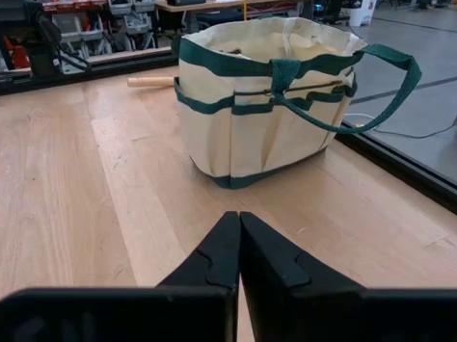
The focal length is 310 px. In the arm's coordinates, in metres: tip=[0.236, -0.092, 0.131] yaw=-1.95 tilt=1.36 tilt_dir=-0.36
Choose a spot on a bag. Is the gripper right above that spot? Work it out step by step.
Bag: pixel (265, 83)
Where the gripper would land: below the picture
Gap right in the picture ≈ 0.039 m
Gap up in the picture ≈ 0.178 m
Picture right, in the arm's axes = (cos(yaw), sin(yaw)) = (cos(-1.95), sin(-1.95)) = (-0.370, -0.929)
Picture up, in the arm's axes = (-sin(yaw), cos(yaw)) = (0.929, -0.370)
Move = gap right * picture right + gap up * picture up = 0.039 * (-0.370, -0.929) + 0.178 * (0.929, -0.370) = (0.151, -0.102) m
Target = tip + move = (0.236, -0.092) + (0.151, -0.102) = (0.387, -0.194) m
Length of the move = sqrt(0.151^2 + (-0.102)^2) = 0.182 m
Lined up (within 0.02 m)? 0.182 >= 0.02, so no
